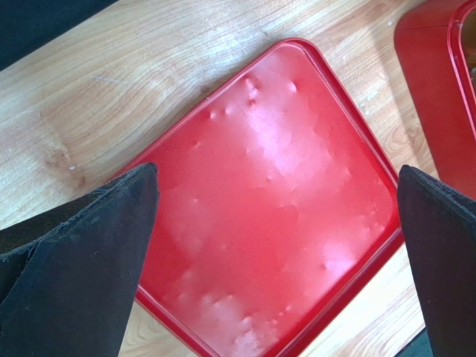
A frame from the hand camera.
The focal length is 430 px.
Please say whether the red box @ (426, 38) lies to the right of the robot's hand. -> Yes.
fingertips to the red box @ (426, 38), forward component along the gripper's pointing direction only (centimetres)? A rough figure will do. Just the number. -> 15
What distance along the pointing axis separates the jaws from the red lid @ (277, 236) (centimetres)? A rough figure will do. Just the number. -> 5
